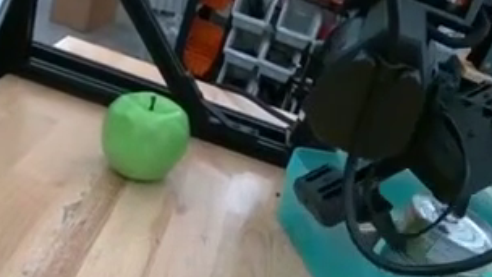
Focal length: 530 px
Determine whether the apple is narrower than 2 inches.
no
